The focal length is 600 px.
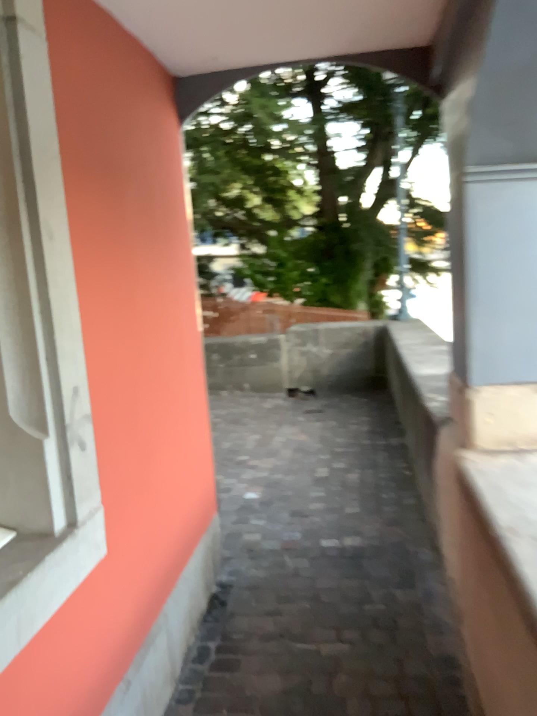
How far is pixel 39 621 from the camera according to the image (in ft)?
4.22

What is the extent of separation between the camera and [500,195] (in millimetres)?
2020

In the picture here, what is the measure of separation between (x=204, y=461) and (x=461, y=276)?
1.34 meters

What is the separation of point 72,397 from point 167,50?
1382 millimetres

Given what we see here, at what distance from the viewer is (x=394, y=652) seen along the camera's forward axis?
2127 mm

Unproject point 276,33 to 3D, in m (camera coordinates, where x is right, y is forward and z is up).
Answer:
(0.03, 2.16, 1.14)

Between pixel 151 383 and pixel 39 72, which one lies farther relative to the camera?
pixel 151 383

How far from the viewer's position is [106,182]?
177 centimetres

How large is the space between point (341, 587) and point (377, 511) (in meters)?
0.82

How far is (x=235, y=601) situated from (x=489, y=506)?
134cm

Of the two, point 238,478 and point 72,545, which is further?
point 238,478

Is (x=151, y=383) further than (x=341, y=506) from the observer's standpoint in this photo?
No

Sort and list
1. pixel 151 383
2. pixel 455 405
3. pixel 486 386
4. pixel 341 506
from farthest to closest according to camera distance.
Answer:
1. pixel 341 506
2. pixel 455 405
3. pixel 486 386
4. pixel 151 383

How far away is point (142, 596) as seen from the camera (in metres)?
1.90

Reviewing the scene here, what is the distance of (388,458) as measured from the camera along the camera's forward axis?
4.28m

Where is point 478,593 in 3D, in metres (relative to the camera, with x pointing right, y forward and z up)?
(0.66, 1.90, -0.76)

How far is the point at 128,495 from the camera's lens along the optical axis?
1.84 meters

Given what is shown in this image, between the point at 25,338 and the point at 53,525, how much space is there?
0.45 meters

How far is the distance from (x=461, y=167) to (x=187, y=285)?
1032 millimetres

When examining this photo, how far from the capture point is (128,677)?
5.58ft

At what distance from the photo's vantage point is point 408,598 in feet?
8.03

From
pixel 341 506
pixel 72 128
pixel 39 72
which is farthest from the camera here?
pixel 341 506

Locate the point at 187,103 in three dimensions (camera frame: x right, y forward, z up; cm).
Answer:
(-34, 253, 104)
